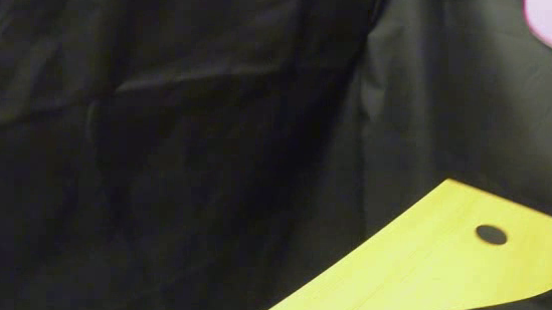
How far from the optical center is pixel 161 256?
49.6 centimetres

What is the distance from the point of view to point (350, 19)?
0.633 meters

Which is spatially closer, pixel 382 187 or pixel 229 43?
pixel 229 43

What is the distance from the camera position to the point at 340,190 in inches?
31.37

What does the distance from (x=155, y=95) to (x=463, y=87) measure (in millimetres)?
590

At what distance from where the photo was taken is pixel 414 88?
68.2 centimetres

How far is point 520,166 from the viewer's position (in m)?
0.510

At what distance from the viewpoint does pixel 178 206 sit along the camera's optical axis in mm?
504

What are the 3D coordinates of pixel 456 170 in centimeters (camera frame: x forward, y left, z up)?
(64.1, -41.0, -3.1)

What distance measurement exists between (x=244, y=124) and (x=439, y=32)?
0.476 m

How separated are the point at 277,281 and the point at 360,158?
41.6 centimetres

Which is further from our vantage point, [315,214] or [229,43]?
[315,214]

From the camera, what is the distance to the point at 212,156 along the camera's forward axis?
52.5 cm

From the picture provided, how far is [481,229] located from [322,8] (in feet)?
1.787

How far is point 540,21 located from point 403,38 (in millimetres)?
324

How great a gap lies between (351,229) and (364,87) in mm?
440

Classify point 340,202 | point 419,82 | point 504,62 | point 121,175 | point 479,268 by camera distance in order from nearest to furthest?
1. point 479,268
2. point 121,175
3. point 504,62
4. point 419,82
5. point 340,202

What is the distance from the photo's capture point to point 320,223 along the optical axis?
2.530ft

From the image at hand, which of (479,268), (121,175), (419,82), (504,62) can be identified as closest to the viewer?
(479,268)

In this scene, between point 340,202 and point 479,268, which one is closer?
point 479,268

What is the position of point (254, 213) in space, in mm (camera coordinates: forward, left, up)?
(622, 44, -128)

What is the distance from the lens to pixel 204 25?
440 mm

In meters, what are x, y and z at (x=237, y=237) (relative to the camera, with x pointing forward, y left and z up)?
(0.605, 0.080, -0.179)
